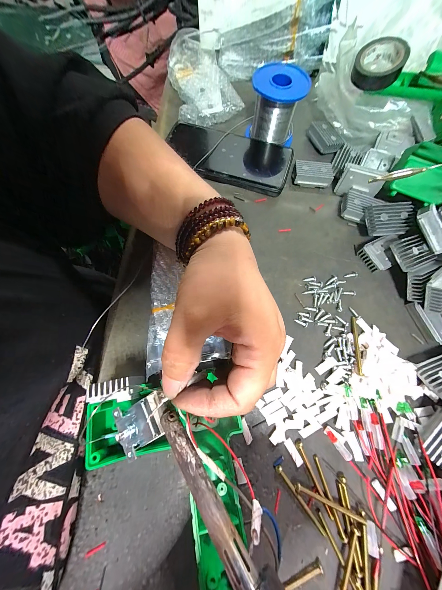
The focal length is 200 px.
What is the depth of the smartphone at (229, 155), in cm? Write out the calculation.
Opposite edges: (166, 139), (289, 171)
Real span across the line of sight ~ 16.6 cm
Span in the image = sqrt((289 - 166)**2 + (171 - 139)**2) = 127 px
Depth = focal length * real span / span in the image = 200 * 16.6 / 127 = 26.1 cm
